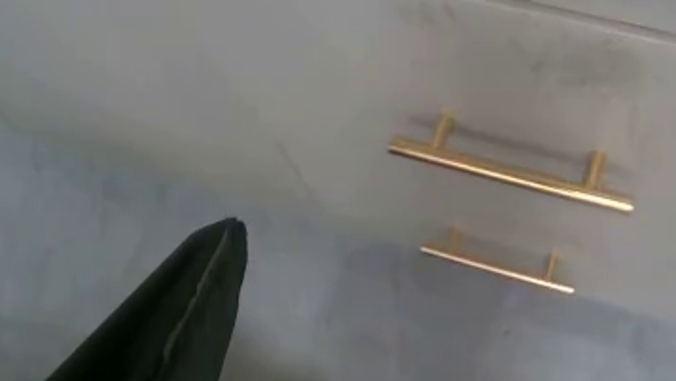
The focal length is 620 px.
From the camera's point of view, is the surface at (377, 162) more than 60 centimetres away? (Y/N) Answer: N
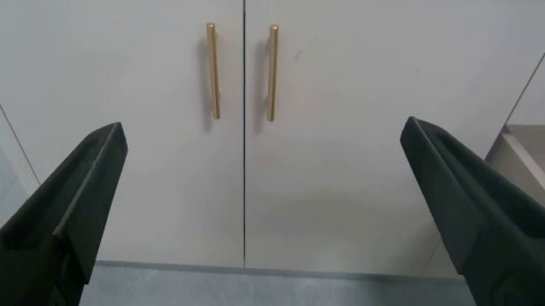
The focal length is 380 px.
From the camera's point of view, is the surface at (40, 106) more than 30 centimetres away? (Y/N) Answer: Y
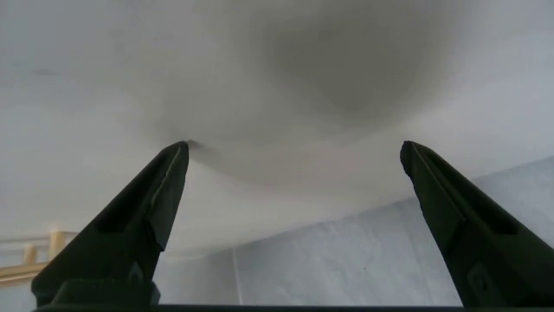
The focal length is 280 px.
From the camera's point of view, is the surface at (215, 128) more than 7 centimetres away? (Y/N) Answer: Y
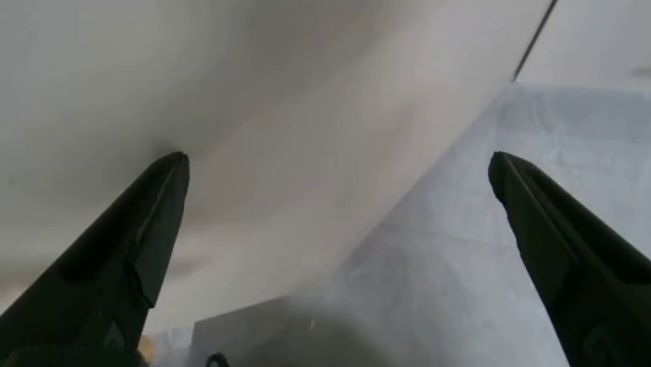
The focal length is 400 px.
From the camera's point of view, is the surface at (557, 365) more than 40 centimetres away? (Y/N) Answer: Y
